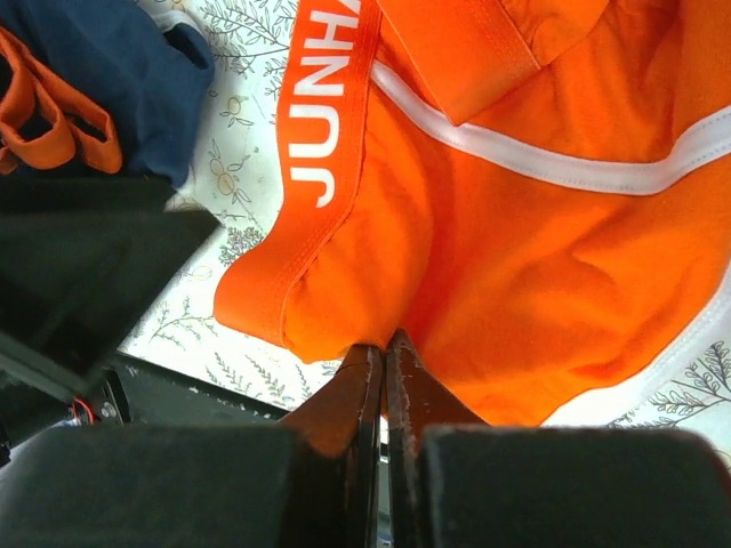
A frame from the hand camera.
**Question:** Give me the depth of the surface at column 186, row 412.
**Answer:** Approximately 37.7 cm

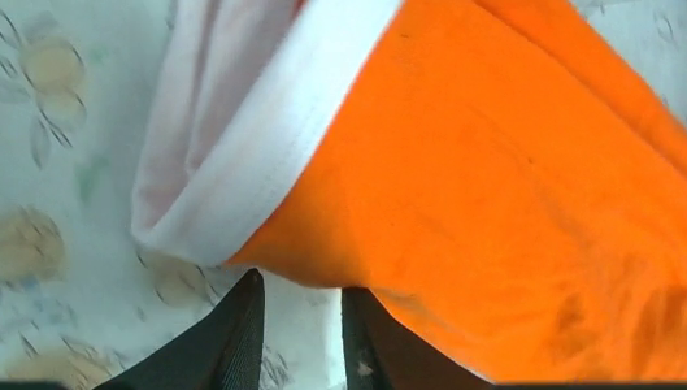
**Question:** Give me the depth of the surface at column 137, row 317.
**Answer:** Approximately 14.1 cm

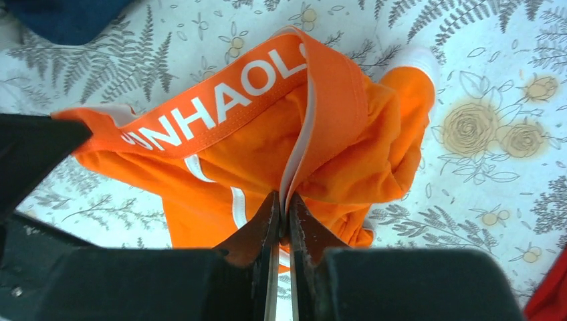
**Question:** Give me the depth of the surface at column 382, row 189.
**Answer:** Approximately 15.5 cm

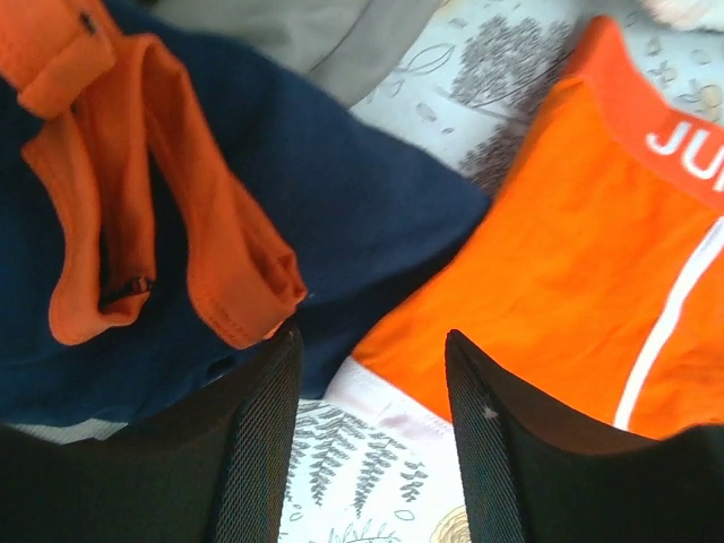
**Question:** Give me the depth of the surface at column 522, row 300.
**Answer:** Approximately 19.5 cm

